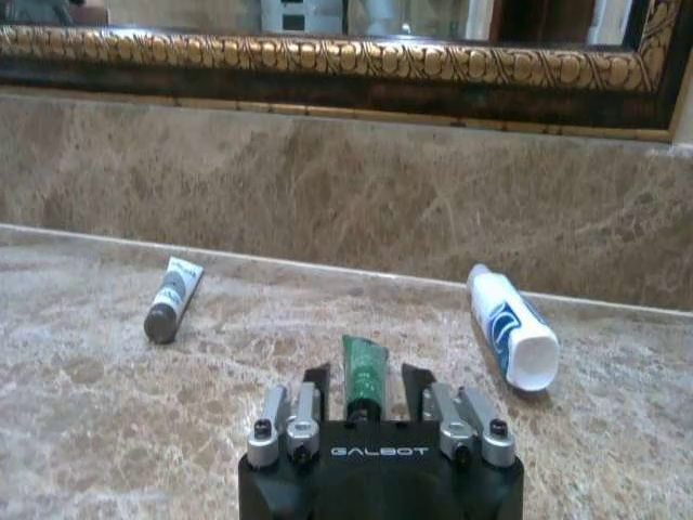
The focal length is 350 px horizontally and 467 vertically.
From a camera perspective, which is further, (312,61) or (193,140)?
(193,140)

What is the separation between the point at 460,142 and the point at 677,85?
0.184m

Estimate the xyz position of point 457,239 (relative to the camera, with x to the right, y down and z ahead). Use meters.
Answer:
(0.114, -0.023, 0.371)

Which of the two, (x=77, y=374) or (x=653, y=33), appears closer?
(x=77, y=374)

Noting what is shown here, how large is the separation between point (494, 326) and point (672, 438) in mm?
118

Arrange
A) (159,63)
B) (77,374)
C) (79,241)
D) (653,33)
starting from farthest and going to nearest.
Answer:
(79,241) > (159,63) > (653,33) > (77,374)

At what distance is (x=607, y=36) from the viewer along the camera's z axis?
31.9 cm

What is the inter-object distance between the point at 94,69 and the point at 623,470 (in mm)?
531

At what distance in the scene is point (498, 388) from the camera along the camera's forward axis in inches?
10.10

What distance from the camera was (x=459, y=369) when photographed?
271 millimetres

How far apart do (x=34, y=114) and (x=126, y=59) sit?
14.5 centimetres

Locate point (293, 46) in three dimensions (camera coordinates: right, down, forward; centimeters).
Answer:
(-5.3, -16.0, 33.5)

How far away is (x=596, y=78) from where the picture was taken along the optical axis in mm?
304

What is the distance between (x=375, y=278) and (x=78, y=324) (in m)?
0.272

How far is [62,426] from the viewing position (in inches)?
8.28

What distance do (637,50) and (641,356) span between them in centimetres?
19.5

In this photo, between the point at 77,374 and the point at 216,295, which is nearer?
the point at 77,374

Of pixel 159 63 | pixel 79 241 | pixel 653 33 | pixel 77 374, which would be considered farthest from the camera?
pixel 79 241

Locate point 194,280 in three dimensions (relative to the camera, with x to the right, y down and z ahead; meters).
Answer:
(-0.154, 0.008, 0.349)

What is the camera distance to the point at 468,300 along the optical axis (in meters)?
0.356

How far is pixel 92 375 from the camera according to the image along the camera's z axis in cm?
24.7

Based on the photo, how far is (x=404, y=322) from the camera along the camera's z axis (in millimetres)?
322

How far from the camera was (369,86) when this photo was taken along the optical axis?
34.1 centimetres
